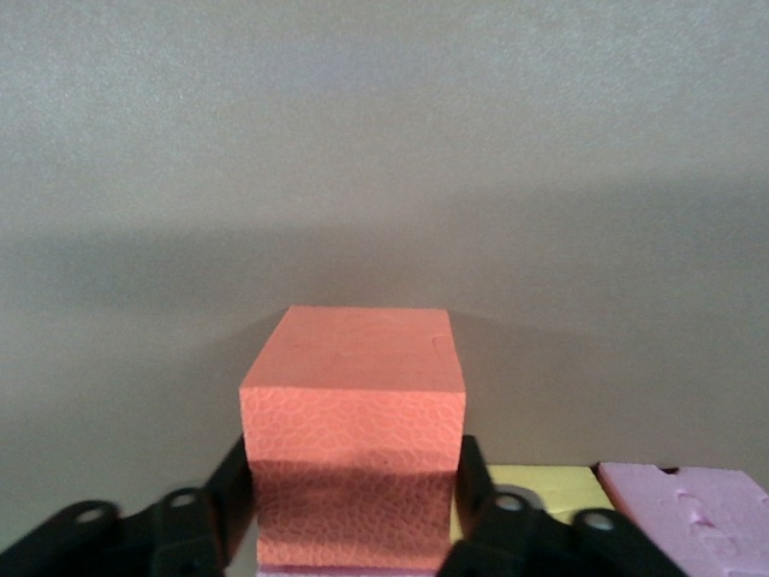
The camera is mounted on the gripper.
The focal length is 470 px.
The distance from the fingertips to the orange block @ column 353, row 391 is 5.9 centimetres.
